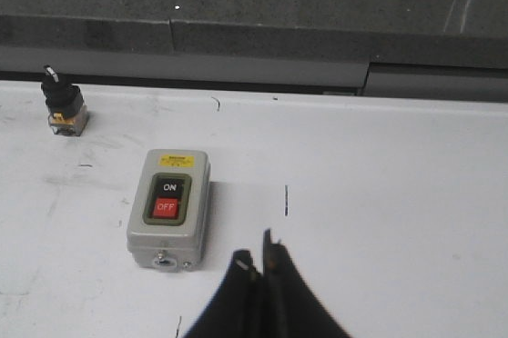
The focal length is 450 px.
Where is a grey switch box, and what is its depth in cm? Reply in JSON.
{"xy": [166, 229], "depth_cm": 34.7}
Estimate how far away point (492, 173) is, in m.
0.464
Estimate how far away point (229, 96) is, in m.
0.538
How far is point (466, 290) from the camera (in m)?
0.373
